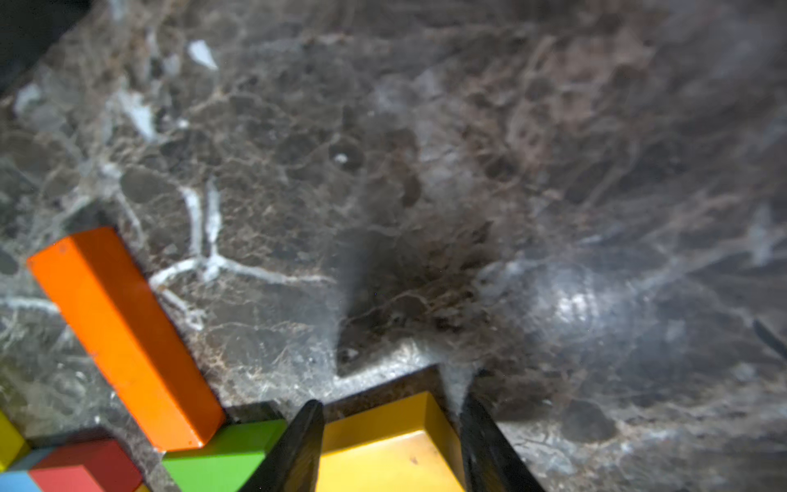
Query: Q: in the gripper frame, how should the end effector translate to align with the short yellow block seen at 383,451? Reply in plain English.
Result: Go 0.1 inches to the left and 0.3 inches down.
Query: What is the depth value of the short yellow block seen at 383,451? Reply in plain English.
Result: Approximately 3.5 inches.
